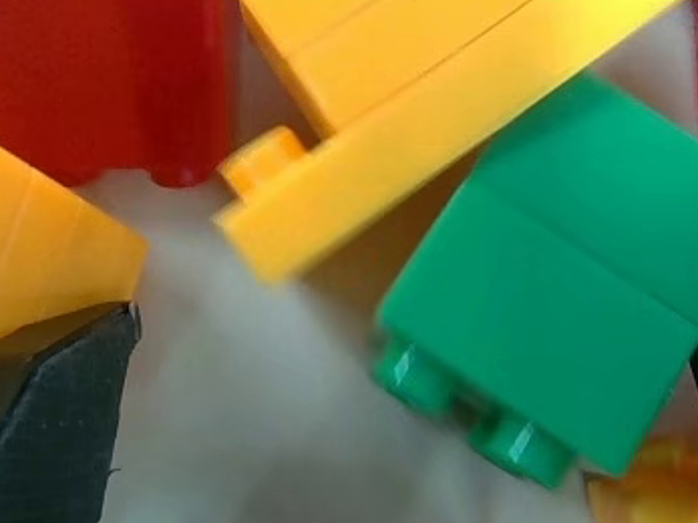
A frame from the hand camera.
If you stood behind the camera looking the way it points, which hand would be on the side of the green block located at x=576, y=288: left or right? right
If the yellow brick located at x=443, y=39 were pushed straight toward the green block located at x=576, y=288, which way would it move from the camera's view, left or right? right
